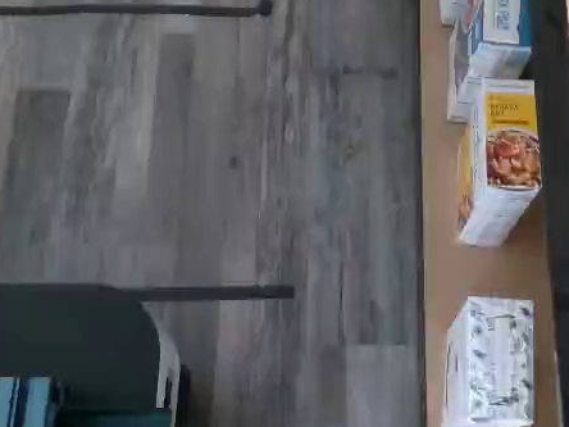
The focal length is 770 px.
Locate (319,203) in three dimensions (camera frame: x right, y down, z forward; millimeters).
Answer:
(50, -14, 1083)

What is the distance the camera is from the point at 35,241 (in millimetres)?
1106

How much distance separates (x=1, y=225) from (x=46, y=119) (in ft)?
0.55

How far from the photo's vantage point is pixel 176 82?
45.85 inches

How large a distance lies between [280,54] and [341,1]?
134 millimetres

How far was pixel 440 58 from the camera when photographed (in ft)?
3.51

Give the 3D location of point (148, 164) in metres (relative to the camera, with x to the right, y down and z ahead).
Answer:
(-0.197, -0.071, 1.128)

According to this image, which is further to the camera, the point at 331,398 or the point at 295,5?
the point at 295,5

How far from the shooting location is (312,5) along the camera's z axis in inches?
47.07

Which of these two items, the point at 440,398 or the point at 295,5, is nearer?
the point at 440,398

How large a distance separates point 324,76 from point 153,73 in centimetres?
25.9

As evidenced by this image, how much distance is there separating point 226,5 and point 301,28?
127 millimetres

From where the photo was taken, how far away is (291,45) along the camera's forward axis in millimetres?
1171

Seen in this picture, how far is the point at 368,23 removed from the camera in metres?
1.18

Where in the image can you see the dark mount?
[32, 408]

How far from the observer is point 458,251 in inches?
38.36

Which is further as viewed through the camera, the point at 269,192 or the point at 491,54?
the point at 269,192

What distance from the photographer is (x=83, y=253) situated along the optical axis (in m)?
1.09
